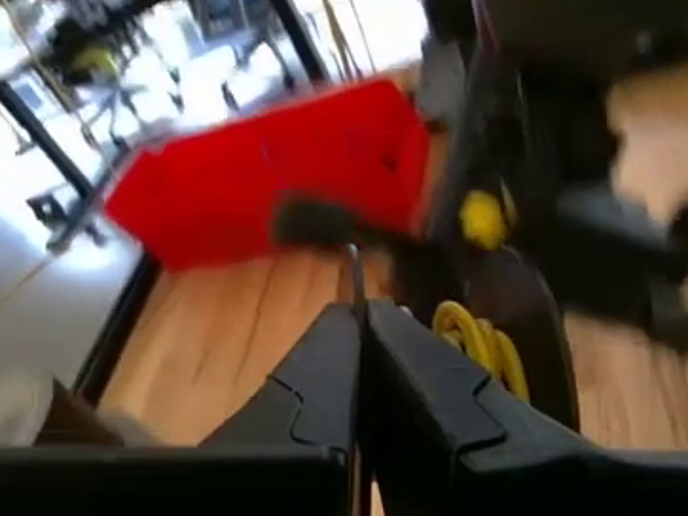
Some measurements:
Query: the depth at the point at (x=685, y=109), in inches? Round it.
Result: 20 inches from the camera.
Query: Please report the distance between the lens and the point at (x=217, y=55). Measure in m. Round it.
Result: Maybe 3.31 meters.
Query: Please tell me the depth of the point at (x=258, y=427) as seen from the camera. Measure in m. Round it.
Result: It's roughly 0.06 meters from the lens.
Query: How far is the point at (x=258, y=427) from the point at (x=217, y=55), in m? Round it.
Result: Around 3.51 meters, point to point.
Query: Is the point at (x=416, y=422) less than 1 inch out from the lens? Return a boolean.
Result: False
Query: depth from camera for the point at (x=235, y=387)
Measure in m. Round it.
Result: About 0.48 meters.
